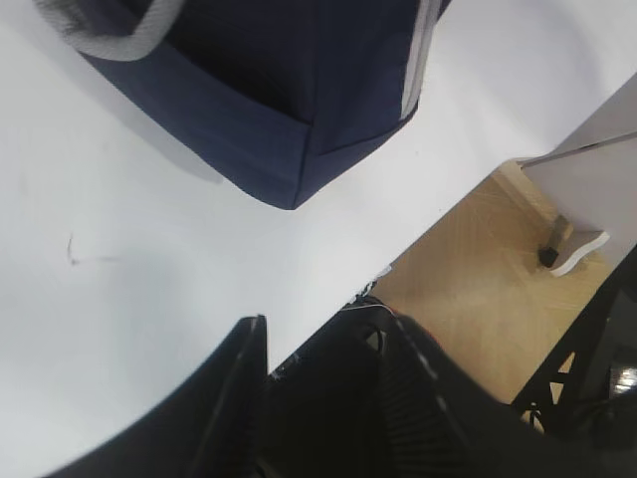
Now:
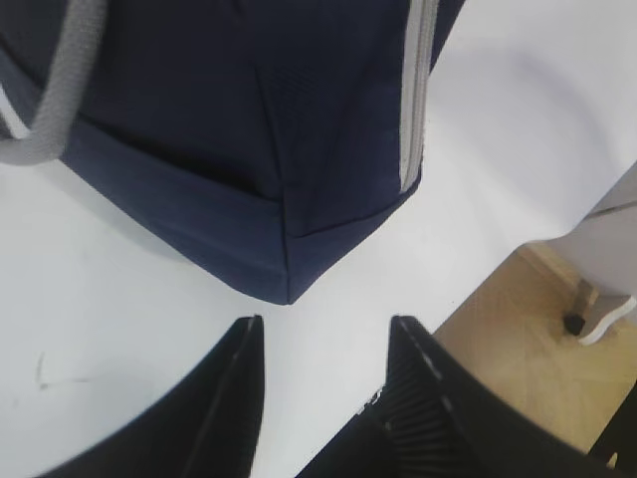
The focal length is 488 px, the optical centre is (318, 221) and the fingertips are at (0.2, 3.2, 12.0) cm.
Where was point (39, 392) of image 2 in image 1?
[70, 267]
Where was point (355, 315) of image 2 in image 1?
[348, 223]
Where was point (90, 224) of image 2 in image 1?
[105, 120]
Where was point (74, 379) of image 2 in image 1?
[100, 258]
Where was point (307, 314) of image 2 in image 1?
[304, 219]
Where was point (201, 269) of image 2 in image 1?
[215, 172]
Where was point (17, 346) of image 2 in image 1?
[48, 225]
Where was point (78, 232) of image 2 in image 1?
[95, 126]
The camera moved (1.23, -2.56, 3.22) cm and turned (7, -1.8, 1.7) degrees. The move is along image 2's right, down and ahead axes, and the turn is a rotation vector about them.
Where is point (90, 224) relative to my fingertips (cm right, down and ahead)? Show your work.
Same point in image 1: (105, 120)
Lens distortion: small
With the camera's turn undone = (105, 120) rotated by (-7, 1.8, -1.7) degrees = (124, 188)
Shift in y = 188 − 224 = -36 px
Pixels from centre = 188 − 221 = -33 px
Depth = (focal length × move down − pixels from centre × move ahead) ÷ shift = (488 × (-2.56) − (-33) × 3.22) ÷ (-36) = (-1249.28 − (-106.26)) ÷ (-36) = -1143.02 ÷ (-36) = 31.8 cm
Right of the camera = (x − centre x) × depth ÷ focal length = (90 − 318) × 31.8 ÷ 488 = -14.9 cm
Down from the camera = (y − centre y) × depth ÷ focal length = (224 − 221) × 31.8 ÷ 488 = 0.2 cm
From the fingertips = (right, down, depth) − fingertips = (-14.9, 0.2, 31.8) − (0.2, 3.2, 12.0) = (-15.1, -3.0, 19.8) cm
If I closed now, would that point be between the fingertips? no
